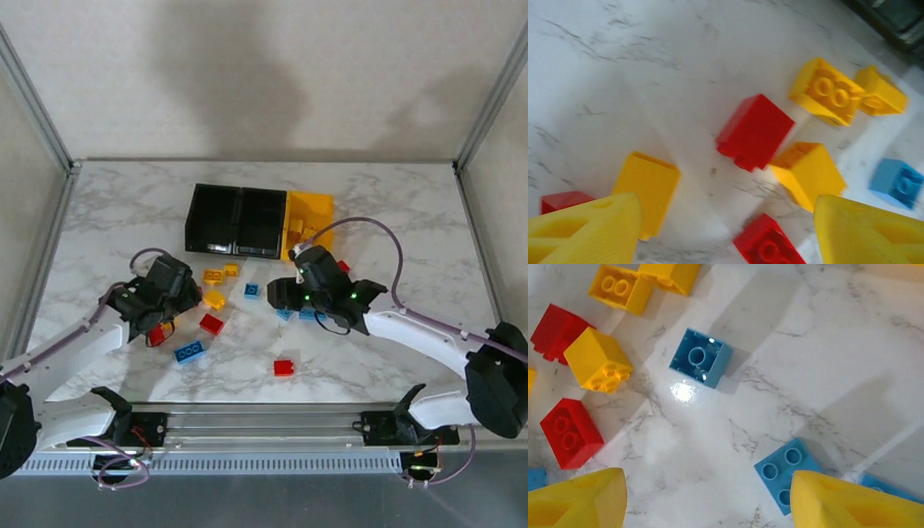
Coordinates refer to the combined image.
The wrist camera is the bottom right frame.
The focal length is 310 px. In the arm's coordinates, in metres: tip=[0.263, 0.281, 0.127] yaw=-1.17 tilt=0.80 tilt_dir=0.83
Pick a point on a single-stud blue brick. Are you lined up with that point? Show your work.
Single-stud blue brick: pixel (701, 358)
Going straight down, the gripper lands at: (772, 471)
Error right in the image ≈ -0.048 m
Error up in the image ≈ 0.075 m
Image right, in the arm's axes = (cos(yaw), sin(yaw)) = (cos(-1.17), sin(-1.17)) = (0.390, -0.921)
Image up, in the arm's axes = (-sin(yaw), cos(yaw)) = (0.921, 0.390)
Move = error right × image right + error up × image up = -0.048 × (0.390, -0.921) + 0.075 × (0.921, 0.390) = (0.050, 0.073) m
Target = tip + move = (0.263, 0.281) + (0.050, 0.073) = (0.313, 0.354) m
Distance to move = √(0.050² + 0.073²) = 0.088 m
Lined up (within 0.02 m)? 0.088 ≥ 0.02, so no
